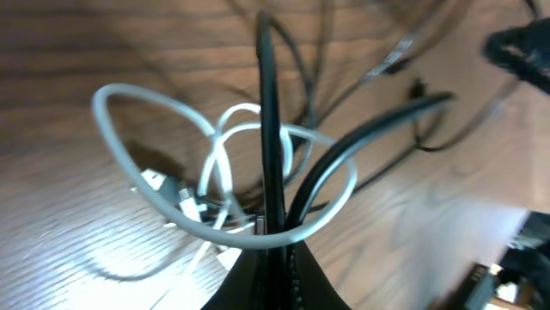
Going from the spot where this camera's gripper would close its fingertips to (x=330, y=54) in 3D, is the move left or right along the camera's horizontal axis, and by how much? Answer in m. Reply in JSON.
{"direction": "right", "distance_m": 0.049}

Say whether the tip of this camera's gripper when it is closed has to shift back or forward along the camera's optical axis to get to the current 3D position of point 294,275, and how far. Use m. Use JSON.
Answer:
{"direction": "back", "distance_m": 0.026}

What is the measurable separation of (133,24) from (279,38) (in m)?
0.103

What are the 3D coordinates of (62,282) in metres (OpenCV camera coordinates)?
(-0.112, 0.066, 0.144)

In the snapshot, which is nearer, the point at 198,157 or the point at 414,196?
the point at 198,157

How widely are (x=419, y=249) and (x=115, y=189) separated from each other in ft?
1.200

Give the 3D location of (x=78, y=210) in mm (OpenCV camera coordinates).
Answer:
(-105, 29, 146)

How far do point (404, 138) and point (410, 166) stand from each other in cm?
3.8

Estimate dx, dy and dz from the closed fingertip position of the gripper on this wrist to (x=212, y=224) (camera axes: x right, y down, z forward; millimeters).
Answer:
(-43, 13, 94)

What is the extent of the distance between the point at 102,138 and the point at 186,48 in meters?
0.072

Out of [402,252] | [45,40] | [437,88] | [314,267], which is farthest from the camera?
[437,88]

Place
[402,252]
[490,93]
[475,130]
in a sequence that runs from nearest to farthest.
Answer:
[402,252] → [475,130] → [490,93]

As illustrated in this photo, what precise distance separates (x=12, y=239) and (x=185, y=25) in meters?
0.145

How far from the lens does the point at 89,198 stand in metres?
0.148

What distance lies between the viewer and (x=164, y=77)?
167mm

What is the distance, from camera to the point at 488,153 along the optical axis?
49.9 cm

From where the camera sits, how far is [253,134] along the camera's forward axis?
0.206 metres

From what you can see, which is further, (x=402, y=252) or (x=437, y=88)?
(x=437, y=88)

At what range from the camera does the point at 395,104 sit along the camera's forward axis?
31.3cm

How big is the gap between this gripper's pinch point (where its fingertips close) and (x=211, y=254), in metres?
0.112

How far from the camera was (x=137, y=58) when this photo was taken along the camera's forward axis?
0.158 metres

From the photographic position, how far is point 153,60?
163mm

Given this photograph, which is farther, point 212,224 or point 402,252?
point 402,252

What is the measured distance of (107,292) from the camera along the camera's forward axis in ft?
0.512

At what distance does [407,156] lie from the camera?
1.097 ft

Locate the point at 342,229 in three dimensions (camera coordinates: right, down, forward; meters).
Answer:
(0.064, 0.072, 0.271)

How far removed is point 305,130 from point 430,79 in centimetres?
23.3
